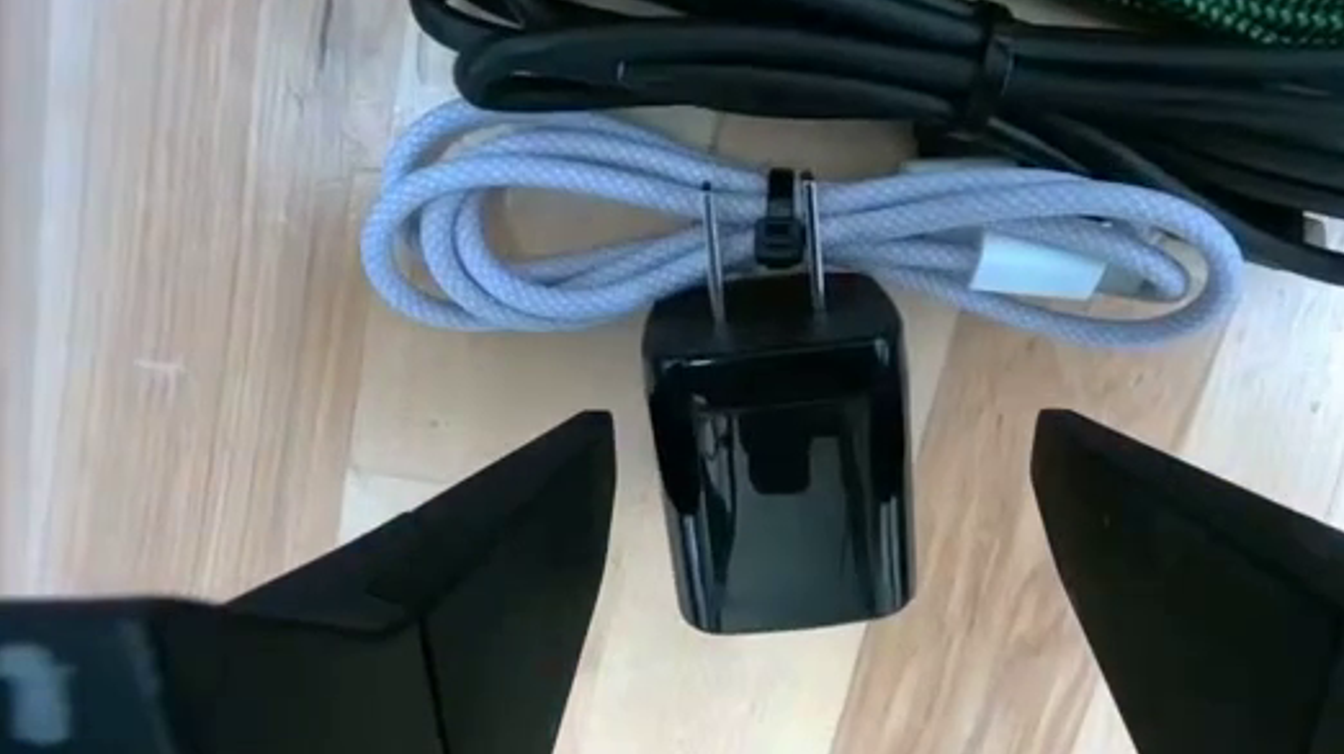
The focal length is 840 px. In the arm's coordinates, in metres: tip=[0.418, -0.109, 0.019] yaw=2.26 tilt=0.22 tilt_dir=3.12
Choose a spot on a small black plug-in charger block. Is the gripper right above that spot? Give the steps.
Small black plug-in charger block: pixel (773, 459)
Going straight down, the gripper lands at: (834, 449)
Error right in the picture ≈ -0.009 m
Error up in the picture ≈ 0.003 m
Picture right, in the arm's axes = (cos(yaw), sin(yaw)) = (cos(2.26), sin(2.26)) = (-0.636, 0.772)
Picture up, in the arm's axes = (-sin(yaw), cos(yaw)) = (-0.772, -0.636)
Move = error right × picture right + error up × picture up = -0.009 × (-0.636, 0.772) + 0.003 × (-0.772, -0.636) = (0.003, -0.009) m
New position = tip + move = (0.418, -0.109) + (0.003, -0.009) = (0.421, -0.118) m
Distance to move = √(0.003² + (-0.009)²) = 0.009 m
Lined up (within 0.02 m)? 0.009 < 0.02, so yes
